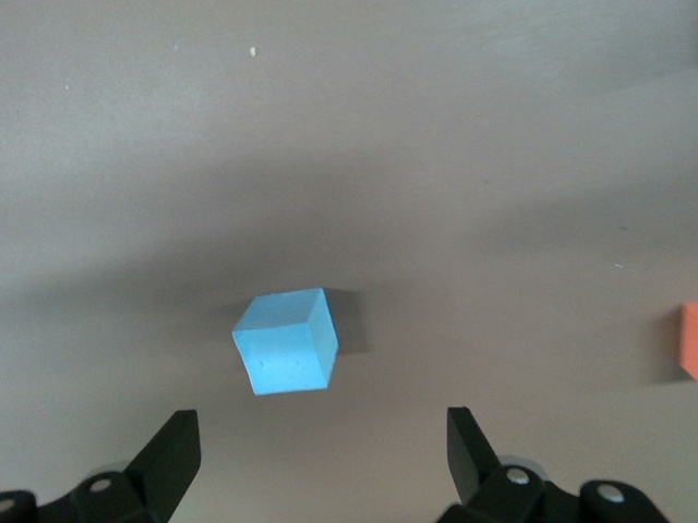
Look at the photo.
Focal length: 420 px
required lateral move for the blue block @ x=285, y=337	left
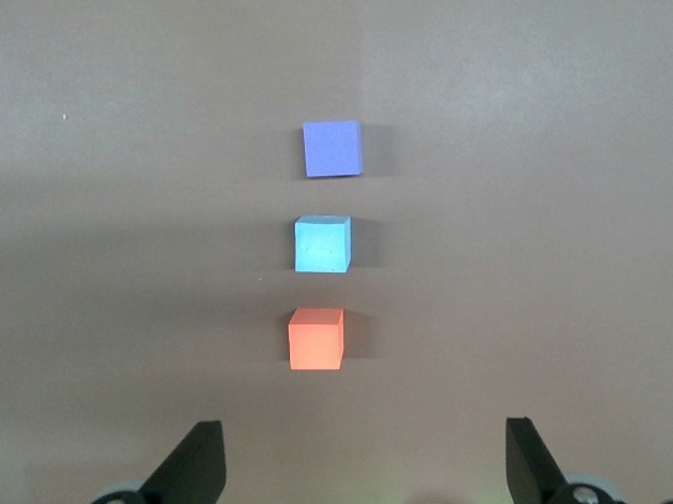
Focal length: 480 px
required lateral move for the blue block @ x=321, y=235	left
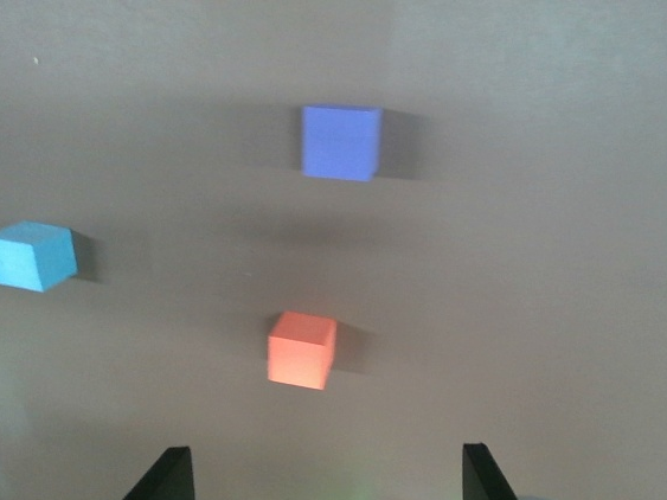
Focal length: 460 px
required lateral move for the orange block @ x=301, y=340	left
